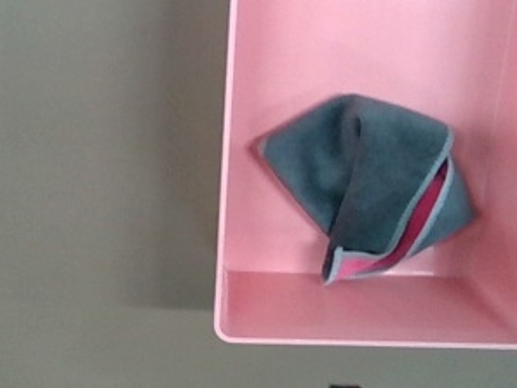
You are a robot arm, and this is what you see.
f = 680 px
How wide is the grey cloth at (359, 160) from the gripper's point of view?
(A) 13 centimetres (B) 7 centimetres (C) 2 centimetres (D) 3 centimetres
(A) 13 centimetres

